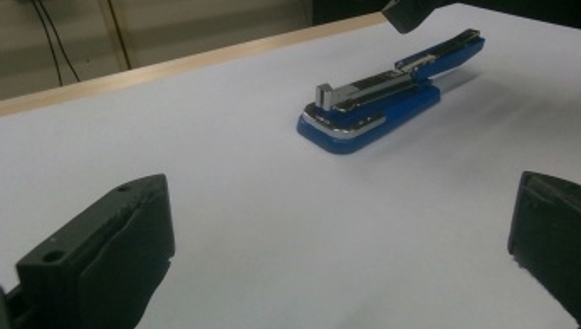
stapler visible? yes
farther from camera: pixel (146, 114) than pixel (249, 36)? no
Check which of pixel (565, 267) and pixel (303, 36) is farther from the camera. pixel (303, 36)
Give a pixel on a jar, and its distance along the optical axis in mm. I can't spot any jar.
